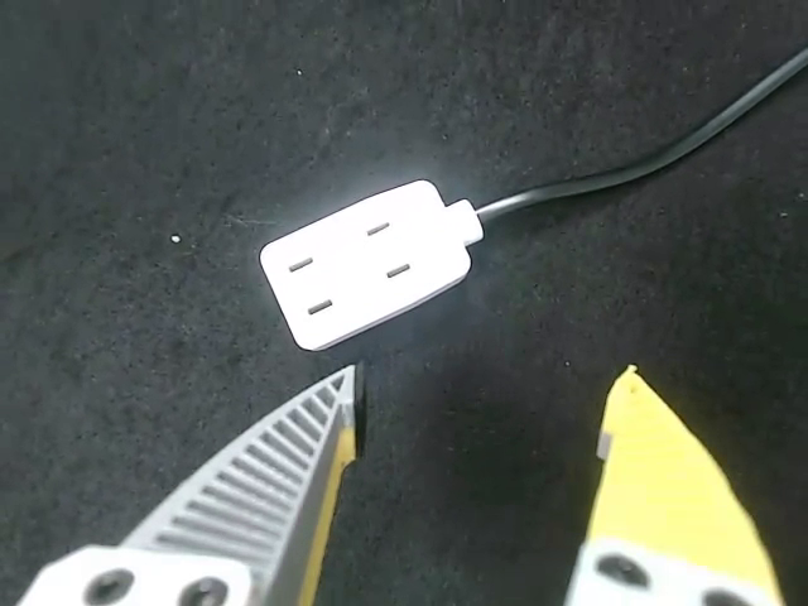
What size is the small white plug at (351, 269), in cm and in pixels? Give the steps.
Real span ≈ 5.7 cm
Endpoints: (279, 303), (475, 213)
Span in pixels = sqrt((475 - 279)^2 + (303 - 213)^2) = 216 px
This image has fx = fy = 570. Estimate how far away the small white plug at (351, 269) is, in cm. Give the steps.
Distance from the camera = focal length * real span / span in pixels = 570 * 5.7 / 216 = 15.0 cm
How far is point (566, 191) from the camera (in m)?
0.16
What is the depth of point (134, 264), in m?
0.16
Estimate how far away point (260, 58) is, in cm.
16.8
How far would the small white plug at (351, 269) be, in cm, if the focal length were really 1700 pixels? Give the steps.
Distance from the camera = focal length * real span / span in pixels = 1700 * 5.7 / 216 = 44.9 cm
